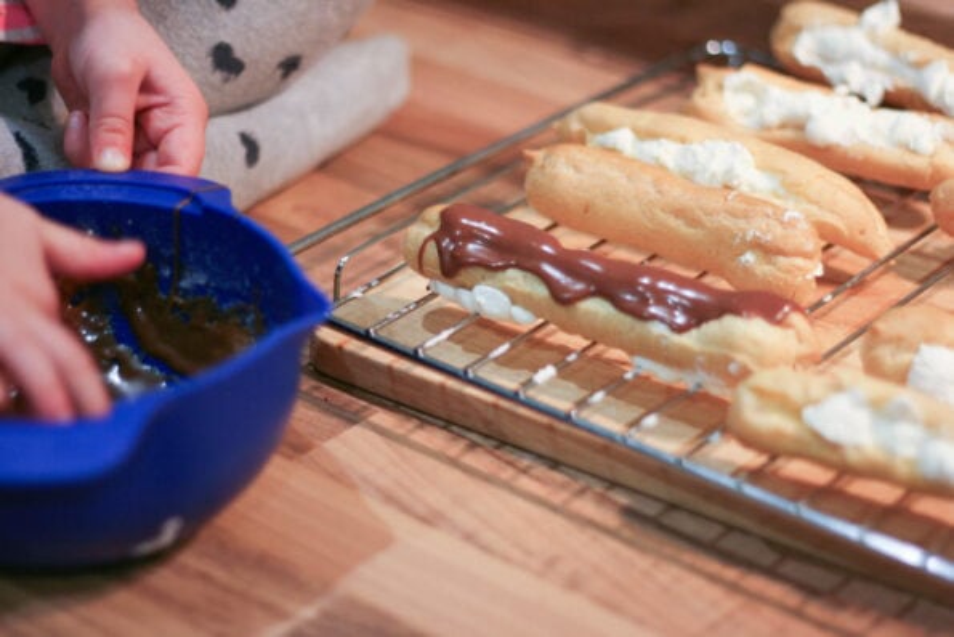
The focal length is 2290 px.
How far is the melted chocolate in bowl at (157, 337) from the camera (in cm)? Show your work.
Endpoints: (97, 363), (259, 310)
Physical size ≈ 5.2 cm
Size in pixels = √((259 − 97)² + (363 − 310)²) = 170 px
Distance from the camera = focal length × physical size / size in pixels = 2290 × 5.2 / 170 = 70.0 cm
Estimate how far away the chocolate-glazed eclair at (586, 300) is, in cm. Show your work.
Endpoints: (403, 240), (810, 363)
Physical size ≈ 12.9 cm
Size in pixels = √((810 − 403)² + (363 − 240)²) = 425 px
Distance from the camera = focal length × physical size / size in pixels = 2290 × 12.9 / 425 = 69.5 cm
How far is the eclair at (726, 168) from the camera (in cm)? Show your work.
Endpoints: (564, 117), (893, 246)
Physical size ≈ 11.8 cm
Size in pixels = √((893 − 564)² + (246 − 117)²) = 353 px
Distance from the camera = focal length × physical size / size in pixels = 2290 × 11.8 / 353 = 76.5 cm
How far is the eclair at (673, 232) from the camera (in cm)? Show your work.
Endpoints: (525, 171), (822, 270)
Physical size ≈ 10.2 cm
Size in pixels = √((822 − 525)² + (270 − 171)²) = 313 px
Distance from the camera = focal length × physical size / size in pixels = 2290 × 10.2 / 313 = 74.6 cm
